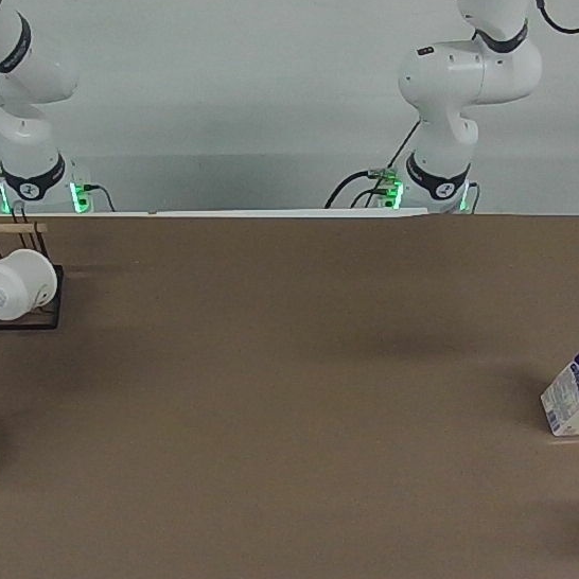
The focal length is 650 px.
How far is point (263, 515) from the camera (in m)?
0.902
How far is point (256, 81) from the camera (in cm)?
170.5
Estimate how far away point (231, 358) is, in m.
1.055
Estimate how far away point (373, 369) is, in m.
1.049
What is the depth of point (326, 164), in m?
1.942
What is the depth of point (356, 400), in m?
1.015
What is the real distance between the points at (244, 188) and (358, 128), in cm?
38.5
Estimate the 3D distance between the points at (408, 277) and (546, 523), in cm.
47.1
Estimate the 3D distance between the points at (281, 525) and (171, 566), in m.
0.159
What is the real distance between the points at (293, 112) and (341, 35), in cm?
24.3
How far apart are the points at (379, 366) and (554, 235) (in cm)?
47.2
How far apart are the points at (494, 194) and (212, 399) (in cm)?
145.6
